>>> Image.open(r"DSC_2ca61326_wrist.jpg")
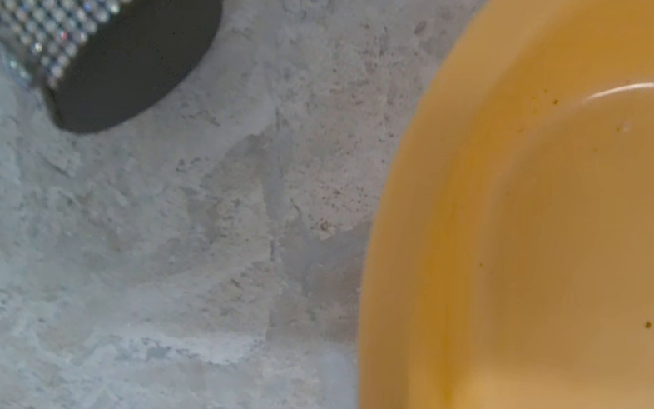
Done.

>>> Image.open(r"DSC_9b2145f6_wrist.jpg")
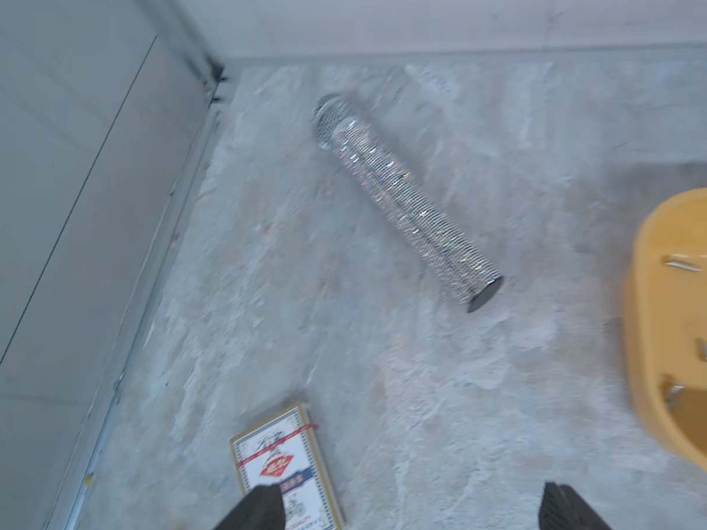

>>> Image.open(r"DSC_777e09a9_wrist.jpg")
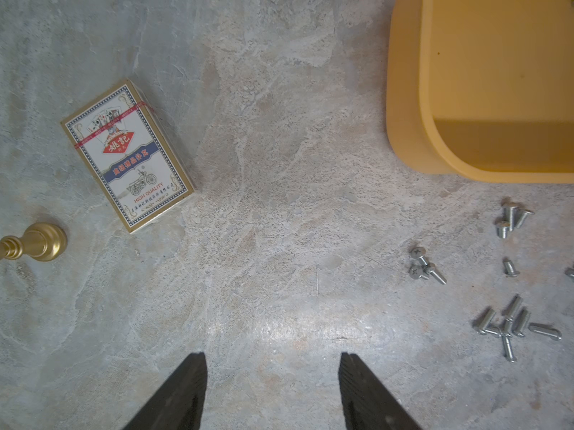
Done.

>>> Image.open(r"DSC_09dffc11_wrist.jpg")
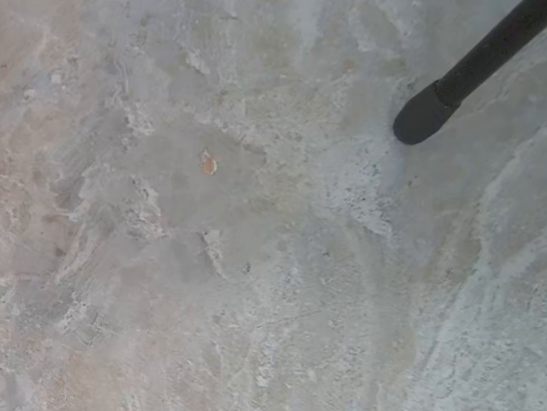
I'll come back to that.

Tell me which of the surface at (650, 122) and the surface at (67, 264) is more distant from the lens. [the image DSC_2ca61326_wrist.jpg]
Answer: surface at (67, 264)
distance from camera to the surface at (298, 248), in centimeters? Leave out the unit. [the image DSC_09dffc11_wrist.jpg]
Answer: 29.5
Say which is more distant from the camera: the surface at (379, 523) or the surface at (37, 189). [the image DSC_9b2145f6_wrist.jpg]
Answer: surface at (37, 189)
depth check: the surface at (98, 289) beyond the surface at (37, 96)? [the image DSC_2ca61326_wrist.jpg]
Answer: yes
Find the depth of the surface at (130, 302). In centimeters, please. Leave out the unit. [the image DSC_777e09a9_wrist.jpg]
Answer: 19.4
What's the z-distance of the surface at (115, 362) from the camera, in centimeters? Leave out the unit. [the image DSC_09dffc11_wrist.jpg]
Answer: 26.2
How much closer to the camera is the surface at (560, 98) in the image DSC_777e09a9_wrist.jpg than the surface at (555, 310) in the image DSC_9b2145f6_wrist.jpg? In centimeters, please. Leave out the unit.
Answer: 7.2
